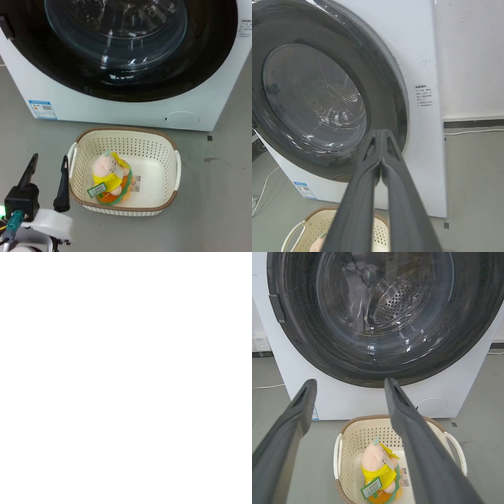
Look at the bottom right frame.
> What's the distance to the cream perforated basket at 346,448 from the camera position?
I'd estimate 48.3 centimetres.
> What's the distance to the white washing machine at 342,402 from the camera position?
I'd estimate 58.5 centimetres.
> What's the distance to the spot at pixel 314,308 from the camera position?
I'd estimate 38.8 centimetres.
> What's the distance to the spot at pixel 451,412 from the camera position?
I'd estimate 66.2 centimetres.
